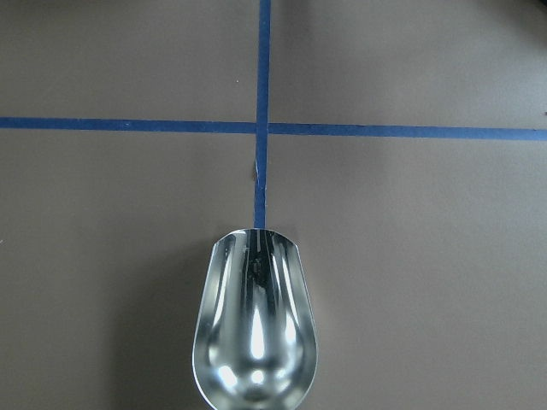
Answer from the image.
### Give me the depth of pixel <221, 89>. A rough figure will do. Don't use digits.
fourteen inches

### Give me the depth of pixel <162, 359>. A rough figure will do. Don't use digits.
fourteen inches

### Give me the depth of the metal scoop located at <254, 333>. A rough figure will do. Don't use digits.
thirteen inches

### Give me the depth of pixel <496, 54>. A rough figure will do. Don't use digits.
fourteen inches

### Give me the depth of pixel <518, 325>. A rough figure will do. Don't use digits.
fourteen inches

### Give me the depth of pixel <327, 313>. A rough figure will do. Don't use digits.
fourteen inches

